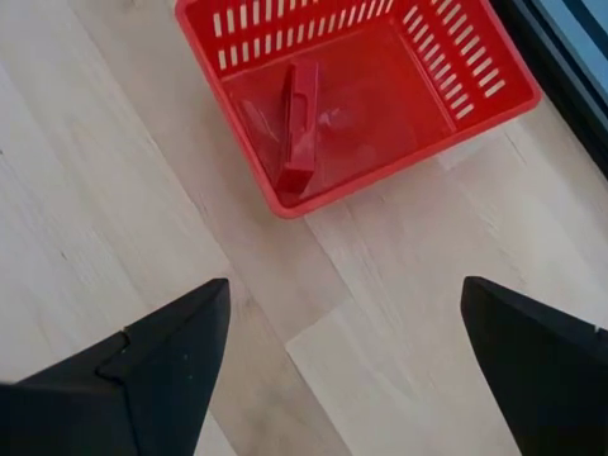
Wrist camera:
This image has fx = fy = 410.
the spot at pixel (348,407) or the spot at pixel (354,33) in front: The spot at pixel (348,407)
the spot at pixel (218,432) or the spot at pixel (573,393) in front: The spot at pixel (573,393)
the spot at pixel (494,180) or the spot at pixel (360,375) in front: The spot at pixel (360,375)
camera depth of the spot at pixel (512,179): 26.0 centimetres
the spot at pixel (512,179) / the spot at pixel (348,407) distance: 17.3 centimetres
